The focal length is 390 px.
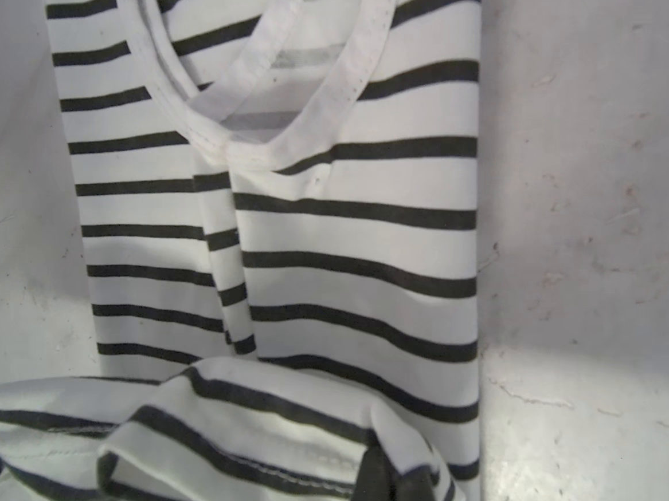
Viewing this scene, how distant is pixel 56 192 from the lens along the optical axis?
0.761 feet

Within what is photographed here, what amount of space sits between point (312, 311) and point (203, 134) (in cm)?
7.2

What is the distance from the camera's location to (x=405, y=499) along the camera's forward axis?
73 millimetres

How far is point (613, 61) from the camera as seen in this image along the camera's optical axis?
0.088m

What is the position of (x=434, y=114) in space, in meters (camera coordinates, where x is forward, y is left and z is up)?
(0.103, -0.028, 0.035)

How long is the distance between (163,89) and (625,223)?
16.7cm

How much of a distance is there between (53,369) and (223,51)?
21.9 centimetres

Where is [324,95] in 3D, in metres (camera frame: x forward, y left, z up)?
(0.120, 0.002, 0.045)

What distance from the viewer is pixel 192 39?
15.6 cm

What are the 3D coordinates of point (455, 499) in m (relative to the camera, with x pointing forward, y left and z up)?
(0.108, -0.036, -0.068)

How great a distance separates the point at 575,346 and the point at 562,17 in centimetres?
8.4

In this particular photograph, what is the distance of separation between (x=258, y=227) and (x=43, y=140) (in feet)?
0.523

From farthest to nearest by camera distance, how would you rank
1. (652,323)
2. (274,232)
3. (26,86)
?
(26,86), (274,232), (652,323)

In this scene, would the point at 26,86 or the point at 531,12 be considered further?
the point at 26,86

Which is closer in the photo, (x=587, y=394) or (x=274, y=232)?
(x=587, y=394)

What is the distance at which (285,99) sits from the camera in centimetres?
13.4

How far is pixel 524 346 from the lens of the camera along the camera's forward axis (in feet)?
0.358

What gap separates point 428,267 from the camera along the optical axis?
0.110 metres

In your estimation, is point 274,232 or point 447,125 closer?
point 447,125

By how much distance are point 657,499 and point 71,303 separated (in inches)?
10.89

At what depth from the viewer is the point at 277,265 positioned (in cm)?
14.5

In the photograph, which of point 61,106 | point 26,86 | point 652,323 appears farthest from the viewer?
point 26,86

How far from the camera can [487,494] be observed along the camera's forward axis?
12.1 cm
